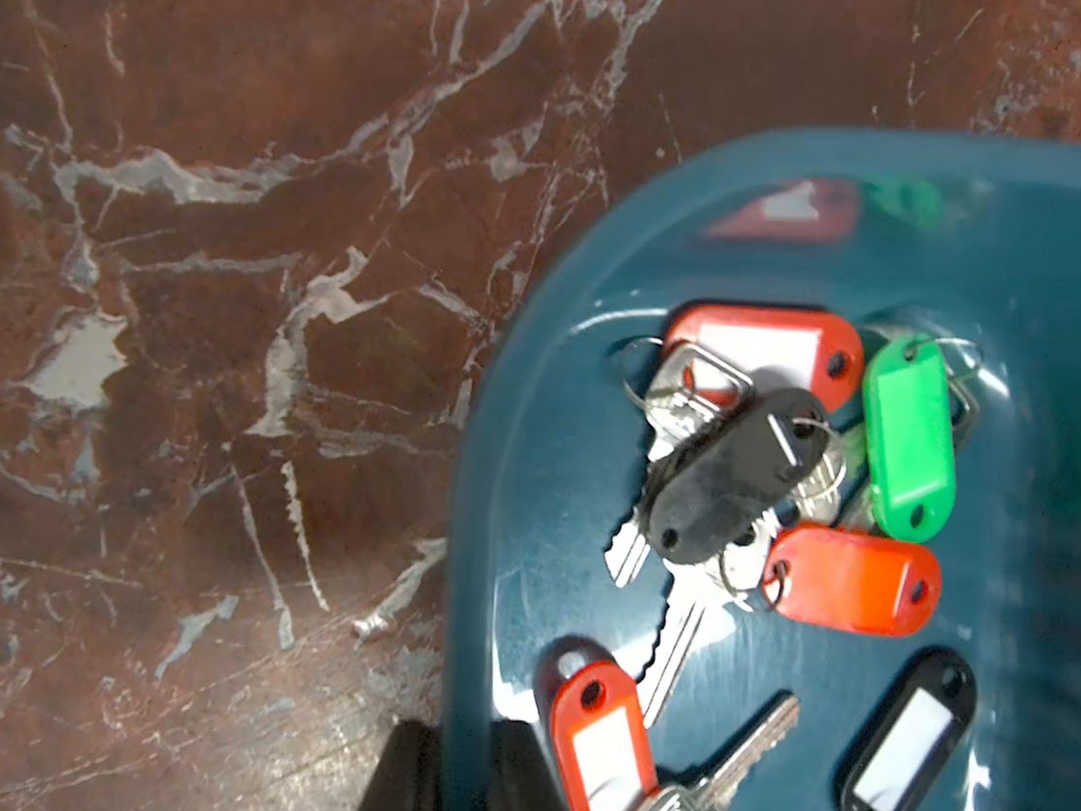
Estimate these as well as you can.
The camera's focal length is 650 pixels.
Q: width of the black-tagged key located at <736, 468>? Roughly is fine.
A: 1 inch.
